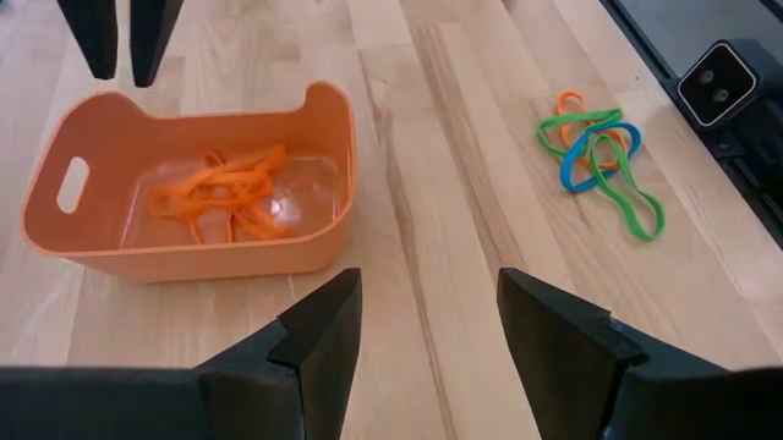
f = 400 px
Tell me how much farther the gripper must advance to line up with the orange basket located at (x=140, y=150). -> That'd be 5.8 inches.
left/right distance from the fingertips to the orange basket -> Maybe 6.6 inches left.
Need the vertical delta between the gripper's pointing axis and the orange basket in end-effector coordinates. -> Target offset 0.6 inches up.
